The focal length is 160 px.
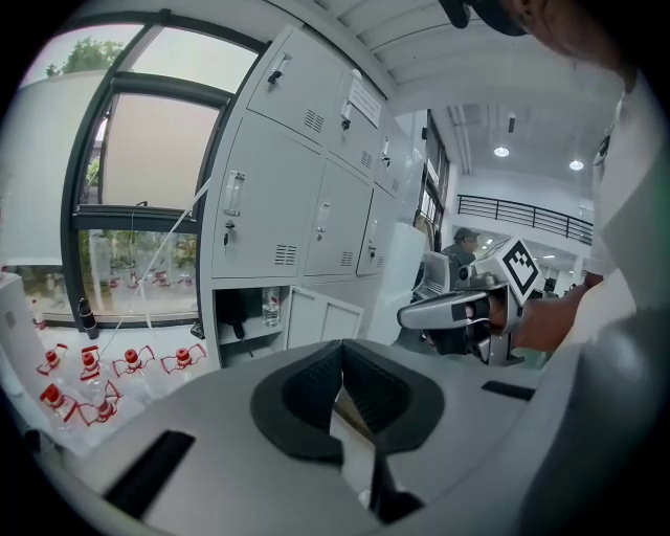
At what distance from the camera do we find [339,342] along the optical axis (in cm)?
10.4

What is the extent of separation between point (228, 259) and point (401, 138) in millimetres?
1092

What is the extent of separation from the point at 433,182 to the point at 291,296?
4424 mm

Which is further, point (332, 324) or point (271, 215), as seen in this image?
point (332, 324)

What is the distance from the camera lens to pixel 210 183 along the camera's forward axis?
29.1cm

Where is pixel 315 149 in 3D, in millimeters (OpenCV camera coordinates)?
(-71, -385, 448)

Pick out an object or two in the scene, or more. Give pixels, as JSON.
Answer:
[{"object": "clear bottle", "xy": [273, 307]}]

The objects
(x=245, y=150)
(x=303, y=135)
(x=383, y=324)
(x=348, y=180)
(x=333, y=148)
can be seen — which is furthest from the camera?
(x=383, y=324)

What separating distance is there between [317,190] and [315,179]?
36mm

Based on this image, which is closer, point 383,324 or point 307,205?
point 307,205

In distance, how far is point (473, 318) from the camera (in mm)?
143

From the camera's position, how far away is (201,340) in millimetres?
737

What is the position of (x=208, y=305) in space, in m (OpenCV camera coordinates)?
(-0.348, 0.107, 0.353)

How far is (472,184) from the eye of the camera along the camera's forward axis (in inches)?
176.83

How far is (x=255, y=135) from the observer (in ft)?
1.048

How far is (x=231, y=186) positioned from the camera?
32.6cm

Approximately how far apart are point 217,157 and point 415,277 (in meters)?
1.474

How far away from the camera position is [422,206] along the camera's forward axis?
3.188 m
